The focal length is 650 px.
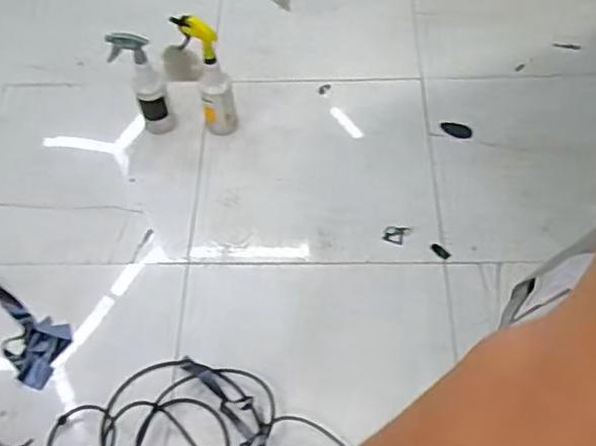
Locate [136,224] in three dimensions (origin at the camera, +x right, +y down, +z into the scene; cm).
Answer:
(-40.8, 0.4, 163.3)

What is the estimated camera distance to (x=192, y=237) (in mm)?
1604

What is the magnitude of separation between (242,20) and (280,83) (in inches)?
14.70

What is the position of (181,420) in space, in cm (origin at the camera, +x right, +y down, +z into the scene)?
(-24.1, 40.6, 132.4)

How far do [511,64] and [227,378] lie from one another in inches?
48.24

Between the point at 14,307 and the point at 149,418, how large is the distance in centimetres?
44.2

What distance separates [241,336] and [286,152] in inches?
22.63

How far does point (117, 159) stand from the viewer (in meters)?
2.48

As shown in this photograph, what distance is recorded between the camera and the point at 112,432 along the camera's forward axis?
1.27 meters

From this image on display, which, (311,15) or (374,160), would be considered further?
(311,15)

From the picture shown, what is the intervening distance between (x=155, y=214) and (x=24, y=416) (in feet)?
1.87

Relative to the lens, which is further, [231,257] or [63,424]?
[231,257]

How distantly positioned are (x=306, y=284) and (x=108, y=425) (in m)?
0.55

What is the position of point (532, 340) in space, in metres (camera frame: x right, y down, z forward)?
(0.062, 0.031, 0.172)

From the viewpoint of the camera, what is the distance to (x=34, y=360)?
56.98 inches

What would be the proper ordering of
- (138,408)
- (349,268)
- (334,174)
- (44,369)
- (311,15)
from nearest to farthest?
(138,408) < (44,369) < (349,268) < (334,174) < (311,15)

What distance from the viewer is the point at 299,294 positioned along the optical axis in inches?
61.82

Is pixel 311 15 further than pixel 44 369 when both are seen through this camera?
Yes

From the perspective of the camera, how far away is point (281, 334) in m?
1.54

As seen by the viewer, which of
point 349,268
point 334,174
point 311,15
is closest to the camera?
point 349,268

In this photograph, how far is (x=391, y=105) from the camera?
1.89 meters

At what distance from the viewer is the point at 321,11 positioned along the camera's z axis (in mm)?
2117

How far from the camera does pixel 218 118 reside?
67.70 inches
